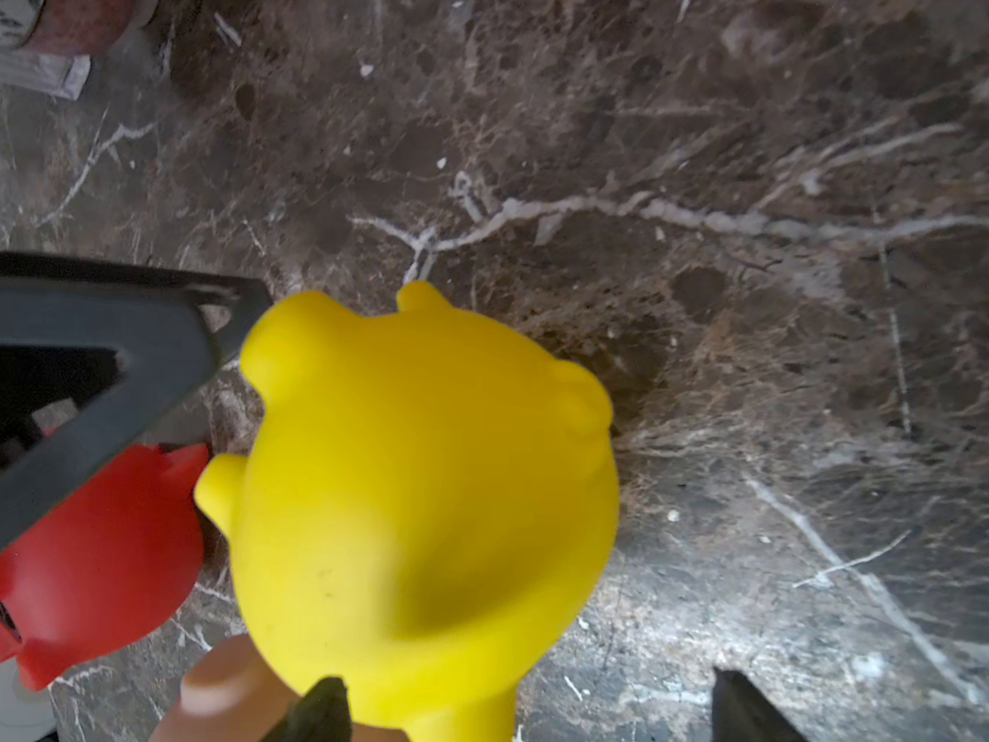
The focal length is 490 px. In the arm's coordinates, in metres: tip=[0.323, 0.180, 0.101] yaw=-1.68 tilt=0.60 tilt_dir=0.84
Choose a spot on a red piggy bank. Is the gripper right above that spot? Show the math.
Red piggy bank: pixel (91, 580)
Where the gripper would land: (658, 544)
Gap right in the picture: about -0.266 m
Gap up in the picture: about -0.045 m
Picture right, in the arm's axes = (cos(yaw), sin(yaw)) = (cos(-1.68), sin(-1.68)) = (-0.109, -0.994)
Picture up, in the arm's axes = (-sin(yaw), cos(yaw)) = (0.994, -0.109)
Move = gap right * picture right + gap up * picture up = -0.266 * (-0.109, -0.994) + (-0.045) * (0.994, -0.109) = (-0.016, 0.269) m
Goal = tip + move = (0.323, 0.180) + (-0.016, 0.269) = (0.307, 0.449) m
Distance to move = sqrt((-0.016)^2 + 0.269^2) = 0.269 m
Lined up (within 0.02 m)? 0.269 >= 0.02, so no
